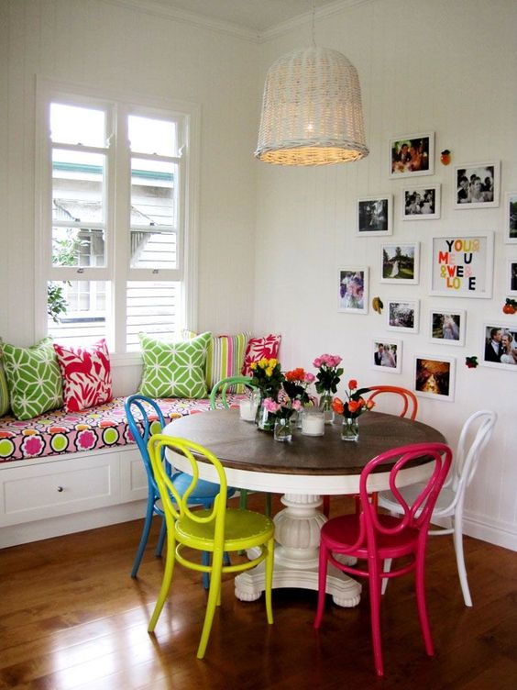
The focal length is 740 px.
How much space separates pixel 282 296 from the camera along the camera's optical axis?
5156mm

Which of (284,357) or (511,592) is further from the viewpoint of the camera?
(284,357)

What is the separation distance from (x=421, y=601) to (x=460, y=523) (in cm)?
52

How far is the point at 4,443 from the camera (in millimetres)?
3668

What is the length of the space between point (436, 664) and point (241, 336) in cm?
284

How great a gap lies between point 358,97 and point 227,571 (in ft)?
6.48

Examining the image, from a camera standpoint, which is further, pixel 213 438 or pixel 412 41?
pixel 412 41

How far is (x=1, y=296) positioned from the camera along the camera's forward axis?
4215 millimetres

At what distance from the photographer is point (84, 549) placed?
12.3 feet

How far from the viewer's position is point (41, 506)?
3.81 meters

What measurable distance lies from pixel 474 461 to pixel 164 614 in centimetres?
146

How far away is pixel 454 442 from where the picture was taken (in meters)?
4.11

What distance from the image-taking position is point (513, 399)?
12.4ft

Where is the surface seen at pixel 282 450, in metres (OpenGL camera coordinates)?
(0.10, -0.42, -2.97)

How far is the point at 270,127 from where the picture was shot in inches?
120

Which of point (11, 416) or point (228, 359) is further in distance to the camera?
point (228, 359)

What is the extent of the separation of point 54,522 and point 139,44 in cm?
292

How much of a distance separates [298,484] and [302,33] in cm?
335

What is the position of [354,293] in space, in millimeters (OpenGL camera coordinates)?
(595, 322, -4594)

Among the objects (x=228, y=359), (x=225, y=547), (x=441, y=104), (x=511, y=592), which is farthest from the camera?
(x=228, y=359)

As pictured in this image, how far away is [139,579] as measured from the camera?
3393 mm

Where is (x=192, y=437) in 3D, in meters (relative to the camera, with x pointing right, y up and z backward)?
(-0.28, -0.39, -3.12)

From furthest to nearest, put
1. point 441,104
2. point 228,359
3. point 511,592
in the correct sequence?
point 228,359 → point 441,104 → point 511,592
